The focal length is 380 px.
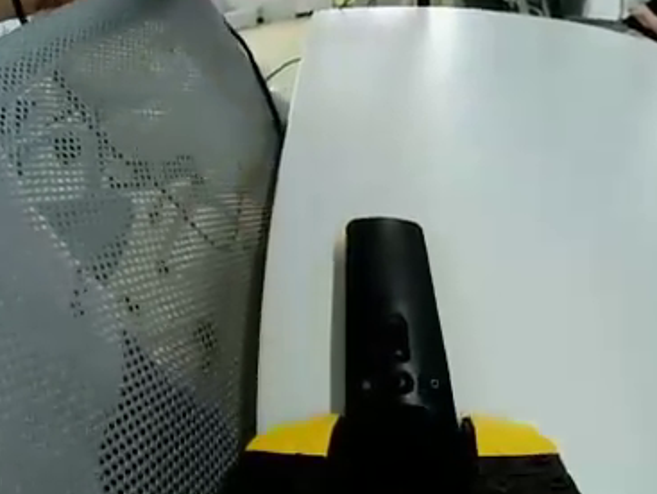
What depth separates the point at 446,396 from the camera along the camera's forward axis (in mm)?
116

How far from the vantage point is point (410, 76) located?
1.136 ft

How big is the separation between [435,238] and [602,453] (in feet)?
0.427

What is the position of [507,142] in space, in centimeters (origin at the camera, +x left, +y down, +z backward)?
(-12.9, -7.7, -24.6)

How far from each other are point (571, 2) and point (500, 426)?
277.8 cm

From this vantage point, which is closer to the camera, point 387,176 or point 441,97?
point 387,176

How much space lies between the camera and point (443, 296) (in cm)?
16.3

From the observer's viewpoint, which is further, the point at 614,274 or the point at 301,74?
the point at 301,74

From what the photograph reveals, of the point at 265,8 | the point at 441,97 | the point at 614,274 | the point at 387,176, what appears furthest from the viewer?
the point at 265,8

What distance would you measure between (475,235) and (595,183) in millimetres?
110

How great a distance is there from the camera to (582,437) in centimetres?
10.6

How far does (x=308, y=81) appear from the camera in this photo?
35.4 centimetres

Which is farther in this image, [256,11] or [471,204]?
[256,11]

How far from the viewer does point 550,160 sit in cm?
22.8

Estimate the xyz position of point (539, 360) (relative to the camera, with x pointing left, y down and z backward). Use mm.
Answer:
(-85, 48, -133)

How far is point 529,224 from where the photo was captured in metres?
0.187

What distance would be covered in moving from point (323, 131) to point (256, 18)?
4.072 m

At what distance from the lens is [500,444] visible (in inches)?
3.23

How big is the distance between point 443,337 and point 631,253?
13.0cm

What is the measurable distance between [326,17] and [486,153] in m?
0.508

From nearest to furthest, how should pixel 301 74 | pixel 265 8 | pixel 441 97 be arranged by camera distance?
pixel 441 97, pixel 301 74, pixel 265 8

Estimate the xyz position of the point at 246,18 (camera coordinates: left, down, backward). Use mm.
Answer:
(998, -2436, -3519)

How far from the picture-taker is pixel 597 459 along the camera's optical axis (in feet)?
0.322
